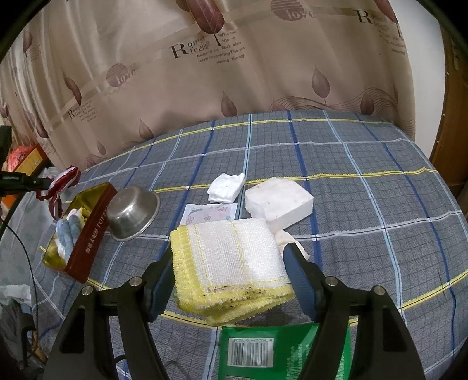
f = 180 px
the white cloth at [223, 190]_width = 5.0 centimetres
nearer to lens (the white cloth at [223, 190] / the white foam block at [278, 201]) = the white foam block
